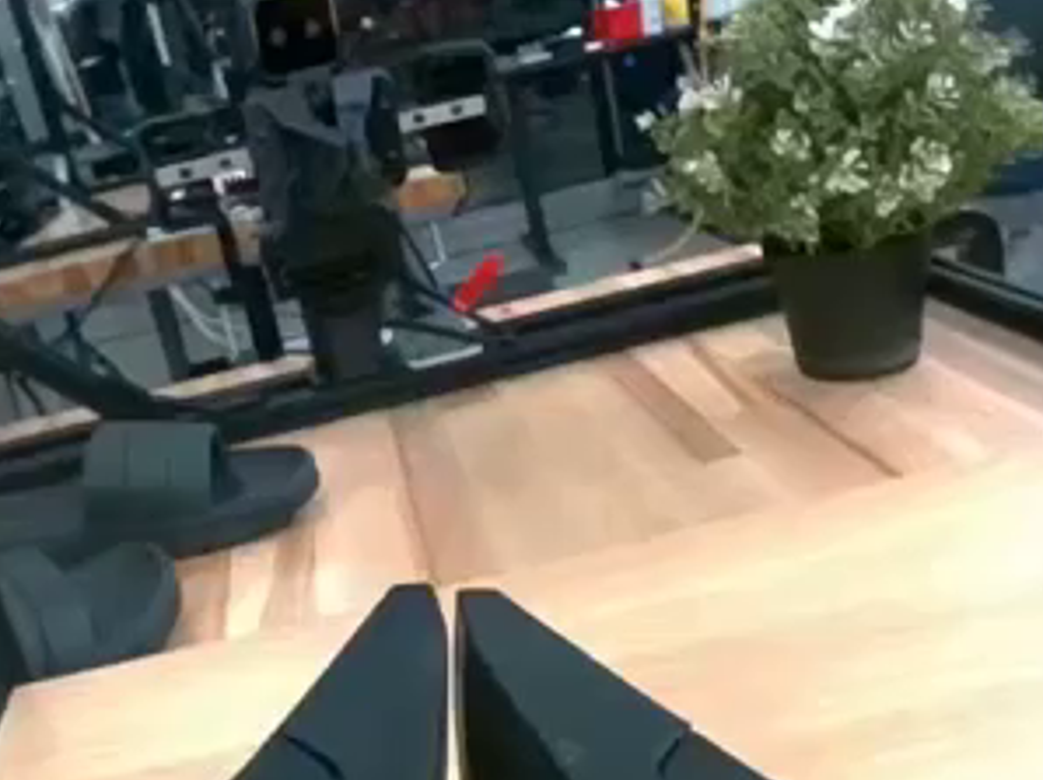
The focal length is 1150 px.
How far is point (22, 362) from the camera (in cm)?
75.9
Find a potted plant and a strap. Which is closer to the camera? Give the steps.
Potted plant: at (855, 113), depth ≈ 55.1 cm
Strap: at (148, 459), depth ≈ 63.2 cm
Comparison: 55.1 < 63.2
Closer: potted plant
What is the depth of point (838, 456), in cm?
55.0
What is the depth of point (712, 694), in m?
0.337
